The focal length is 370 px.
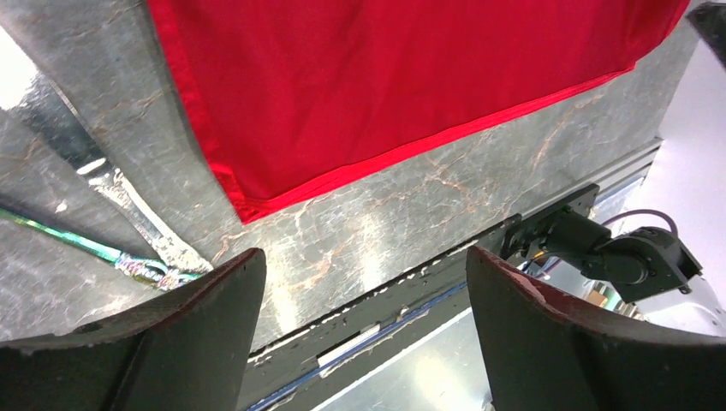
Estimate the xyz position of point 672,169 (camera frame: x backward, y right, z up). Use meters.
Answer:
(-0.627, 0.520, 0.065)

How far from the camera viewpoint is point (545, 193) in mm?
453

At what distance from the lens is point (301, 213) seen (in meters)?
0.25

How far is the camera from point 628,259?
0.39m

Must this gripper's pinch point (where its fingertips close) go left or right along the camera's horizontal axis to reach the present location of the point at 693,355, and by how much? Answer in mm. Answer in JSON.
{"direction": "right", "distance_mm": 42}

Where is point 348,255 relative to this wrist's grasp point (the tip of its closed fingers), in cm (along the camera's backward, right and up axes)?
(-14.6, -1.5, -2.0)

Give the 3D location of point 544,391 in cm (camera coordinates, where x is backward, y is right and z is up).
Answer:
(-8.2, 3.9, -4.1)

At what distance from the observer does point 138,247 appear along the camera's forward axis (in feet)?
0.64

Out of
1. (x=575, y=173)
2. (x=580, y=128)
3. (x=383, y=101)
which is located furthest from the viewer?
(x=575, y=173)

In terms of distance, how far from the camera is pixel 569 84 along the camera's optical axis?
0.36m

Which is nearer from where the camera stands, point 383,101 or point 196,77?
point 196,77

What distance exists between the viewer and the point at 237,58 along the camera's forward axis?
17.7 cm

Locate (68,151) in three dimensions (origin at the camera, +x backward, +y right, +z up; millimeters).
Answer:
(-157, -129, 24)

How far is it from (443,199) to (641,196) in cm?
56.3

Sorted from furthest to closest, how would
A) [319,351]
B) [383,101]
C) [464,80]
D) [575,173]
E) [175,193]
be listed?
[575,173] → [319,351] → [464,80] → [383,101] → [175,193]

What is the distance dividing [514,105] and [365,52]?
0.560 feet

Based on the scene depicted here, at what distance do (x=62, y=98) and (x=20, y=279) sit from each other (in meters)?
0.09

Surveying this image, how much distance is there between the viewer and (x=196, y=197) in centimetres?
20.0

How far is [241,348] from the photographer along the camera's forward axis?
118 millimetres

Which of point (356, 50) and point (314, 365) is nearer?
point (356, 50)

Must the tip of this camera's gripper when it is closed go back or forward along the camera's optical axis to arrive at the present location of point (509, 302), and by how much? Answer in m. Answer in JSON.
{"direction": "back", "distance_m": 0.048}

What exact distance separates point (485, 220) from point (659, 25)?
0.888 feet

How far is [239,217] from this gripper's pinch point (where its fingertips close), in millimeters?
104

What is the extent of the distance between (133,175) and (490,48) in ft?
0.81

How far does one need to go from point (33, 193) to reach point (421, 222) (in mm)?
258

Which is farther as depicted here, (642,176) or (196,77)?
(642,176)

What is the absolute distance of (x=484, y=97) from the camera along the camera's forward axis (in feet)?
0.97
